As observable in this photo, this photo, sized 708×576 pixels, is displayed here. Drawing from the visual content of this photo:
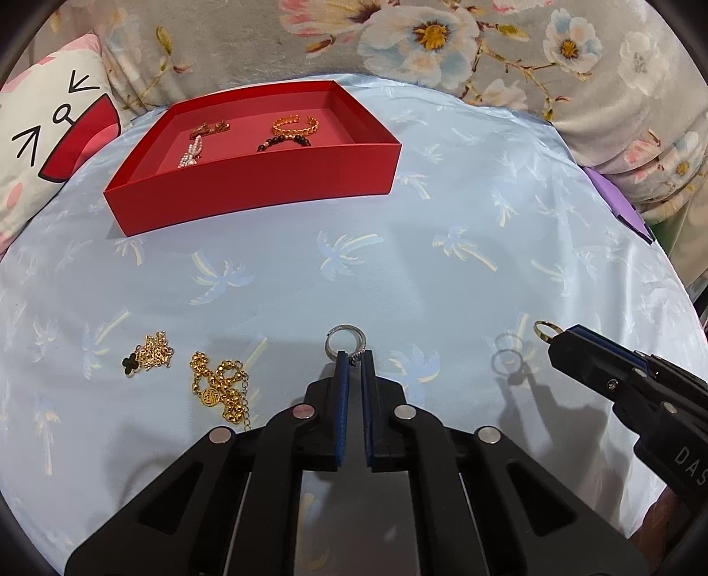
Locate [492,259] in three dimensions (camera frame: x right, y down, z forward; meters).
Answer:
(0.107, -0.022, 0.192)

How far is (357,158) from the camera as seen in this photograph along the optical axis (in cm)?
19.1

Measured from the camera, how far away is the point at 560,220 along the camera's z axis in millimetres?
254

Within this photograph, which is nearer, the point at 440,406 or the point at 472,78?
the point at 440,406

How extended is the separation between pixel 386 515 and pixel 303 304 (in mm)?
118

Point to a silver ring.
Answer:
(345, 339)

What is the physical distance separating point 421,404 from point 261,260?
12.8 cm

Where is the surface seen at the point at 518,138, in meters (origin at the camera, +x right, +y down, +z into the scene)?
(0.277, -0.251, 0.347)

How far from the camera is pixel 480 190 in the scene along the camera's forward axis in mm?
251

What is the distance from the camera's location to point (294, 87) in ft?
1.004

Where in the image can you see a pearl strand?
(191, 153)

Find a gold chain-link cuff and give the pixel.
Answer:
(295, 125)

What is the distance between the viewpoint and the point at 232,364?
0.403 feet

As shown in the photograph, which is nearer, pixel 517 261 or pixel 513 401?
pixel 513 401

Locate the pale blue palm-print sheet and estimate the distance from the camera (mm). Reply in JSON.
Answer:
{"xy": [398, 248], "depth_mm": 187}

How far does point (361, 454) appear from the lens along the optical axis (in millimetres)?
105

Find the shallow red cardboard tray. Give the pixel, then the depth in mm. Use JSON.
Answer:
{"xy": [283, 177], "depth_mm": 186}

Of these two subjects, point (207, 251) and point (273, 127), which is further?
point (273, 127)

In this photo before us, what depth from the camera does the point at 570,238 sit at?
0.236 metres

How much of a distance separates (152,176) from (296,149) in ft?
0.356

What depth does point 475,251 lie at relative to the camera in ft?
0.641

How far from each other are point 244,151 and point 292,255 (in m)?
0.175
